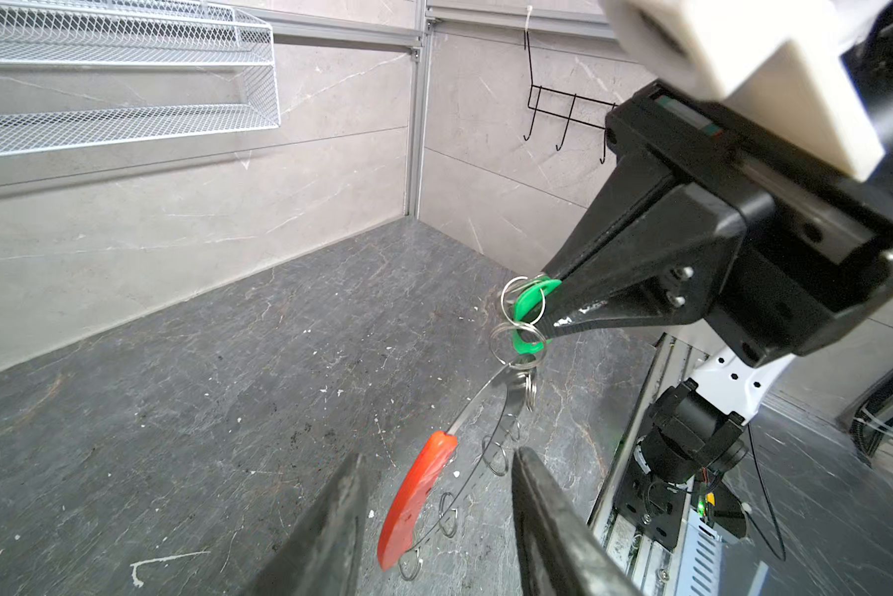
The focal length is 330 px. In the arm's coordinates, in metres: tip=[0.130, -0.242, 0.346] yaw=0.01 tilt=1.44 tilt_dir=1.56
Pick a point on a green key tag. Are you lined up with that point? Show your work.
Green key tag: pixel (527, 304)
Going straight down, the gripper lands: below the picture
Error right in the picture ≈ 0.035 m
Error up in the picture ≈ 0.057 m
Picture right, in the arm's axes = (cos(yaw), sin(yaw)) = (cos(0.01), sin(0.01)) = (1.000, 0.010)
Picture up, in the arm's axes = (-sin(yaw), cos(yaw)) = (-0.010, 1.000)
Move = error right × picture right + error up × picture up = 0.035 × (1.000, 0.010) + 0.057 × (-0.010, 1.000) = (0.034, 0.057) m
New position = tip + move = (0.130, -0.242) + (0.034, 0.057) = (0.164, -0.185) m
Length of the move = √(0.034² + 0.057²) = 0.066 m
Lined up (within 0.02 m)? 0.066 ≥ 0.02, so no
